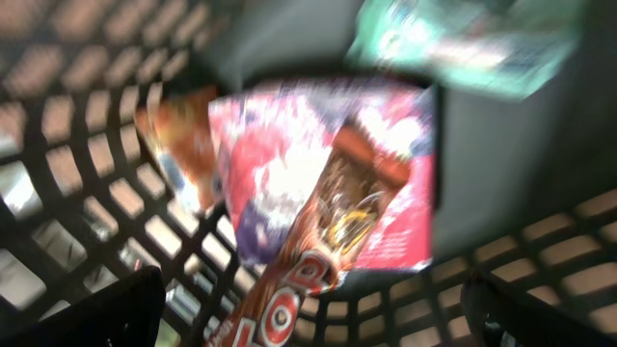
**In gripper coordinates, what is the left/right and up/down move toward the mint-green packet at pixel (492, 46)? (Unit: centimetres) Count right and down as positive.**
9.2, -6.1

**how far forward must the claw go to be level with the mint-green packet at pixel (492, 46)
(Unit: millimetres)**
98

